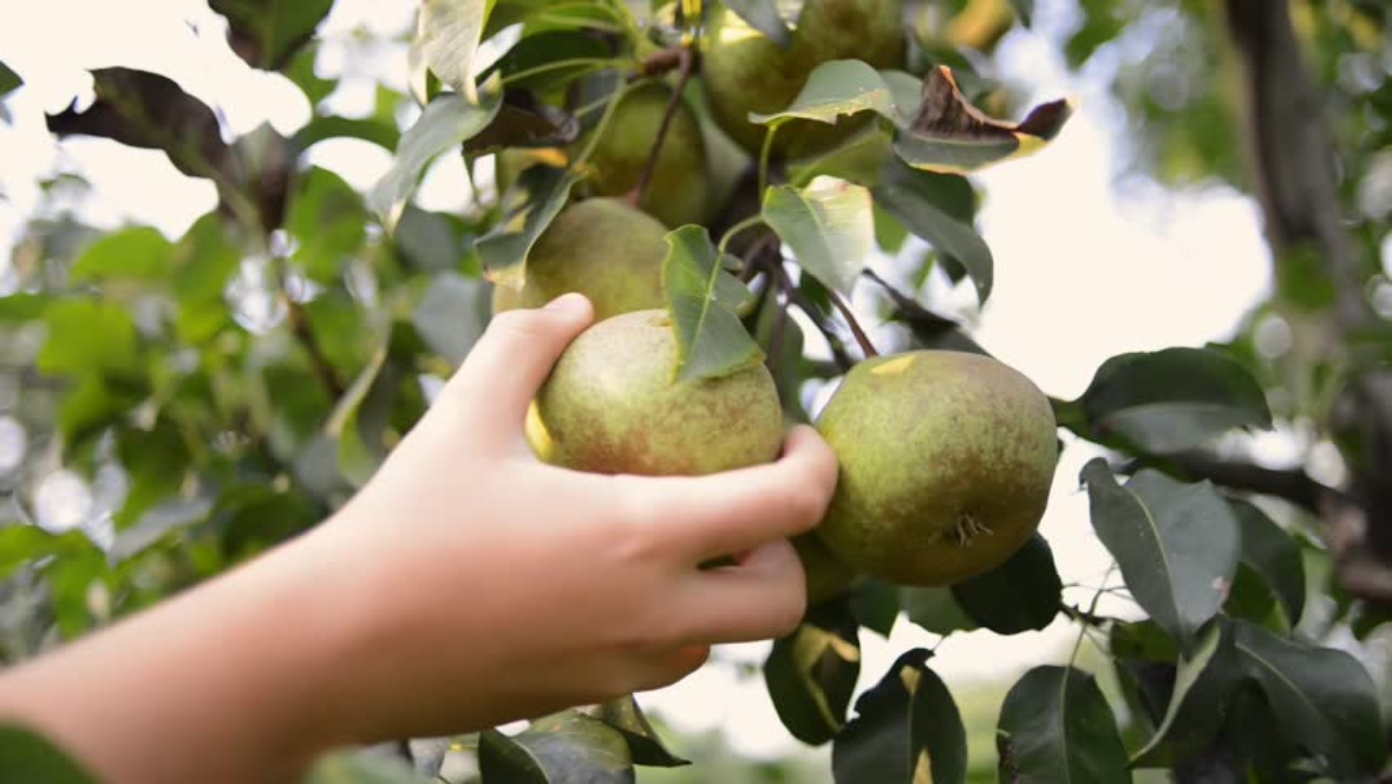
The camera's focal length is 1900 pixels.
The leaf with brown edge seen at (x=971, y=129) lies at roughly 19.9 in from the camera.
Given the green leaf seen at (x=1173, y=399) and the green pear seen at (x=649, y=405), the farther one from the lens is the green leaf.
Of the spot at pixel (x=688, y=623) and the spot at pixel (x=441, y=253), the one farther from the camera is the spot at pixel (x=441, y=253).
Of the pear stem seen at (x=664, y=126) and the spot at pixel (x=740, y=422), the camera is closer to the spot at pixel (x=740, y=422).
Measured from the camera, the spot at pixel (x=548, y=626) is 16.0 in away.
distance from the pear stem seen at (x=664, y=126) to the leaf with brown edge seen at (x=971, y=129) is roughly 4.3 in
The estimated distance from the green pear seen at (x=649, y=405) to the green leaf seen at (x=1173, y=399) is 7.7 in.
